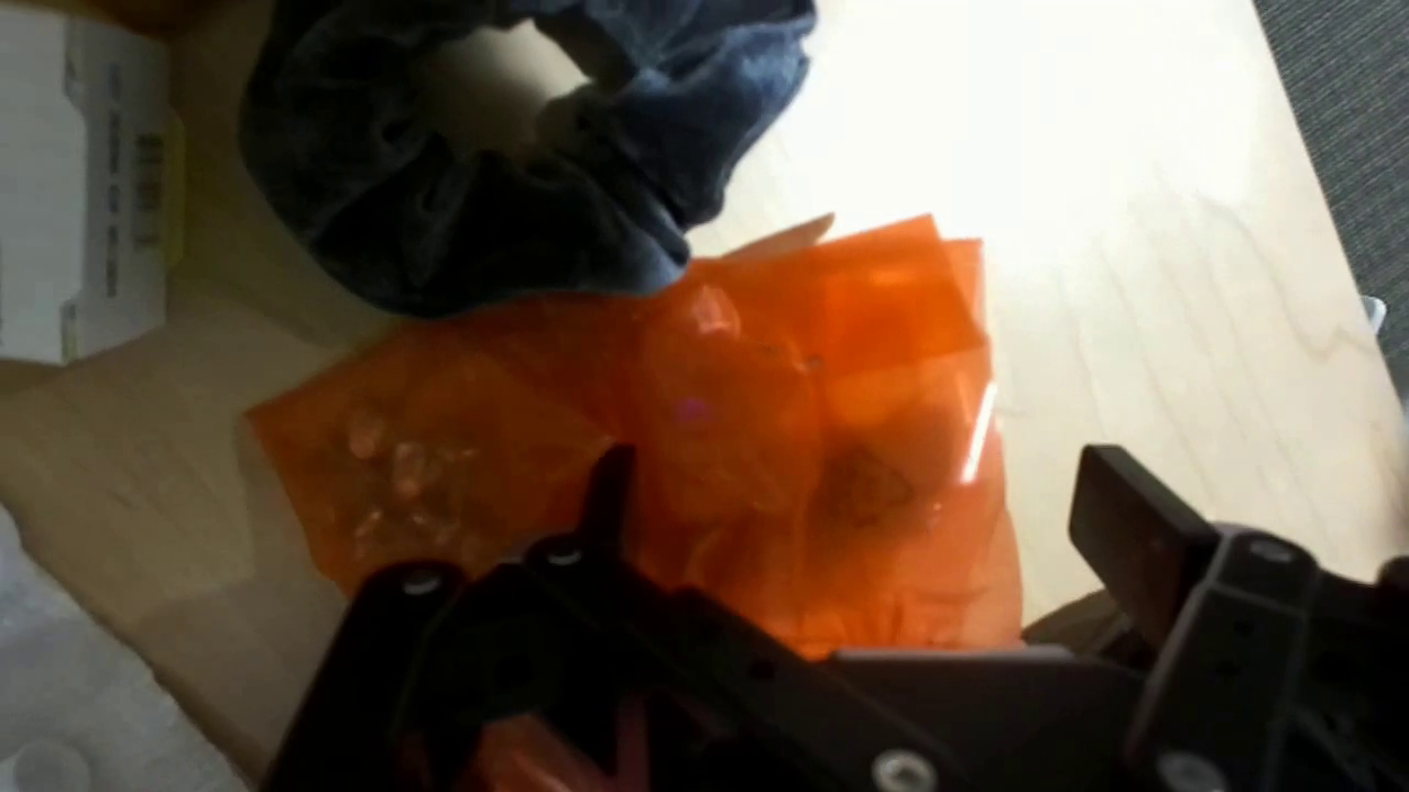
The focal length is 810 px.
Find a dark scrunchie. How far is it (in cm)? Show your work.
Position in the image: (727, 110)
Edge pixels: (243, 159), (740, 159)
Size in pixels = 740 - 243 = 497 px
Real size: about 8.4 cm
Depth = focal length * real size / size in pixels = 810 * 8.4 / 497 = 13.7 cm
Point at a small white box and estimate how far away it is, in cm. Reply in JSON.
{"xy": [89, 187], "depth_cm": 11.9}
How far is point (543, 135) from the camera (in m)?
0.153
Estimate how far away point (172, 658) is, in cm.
17.2
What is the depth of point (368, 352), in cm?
16.3
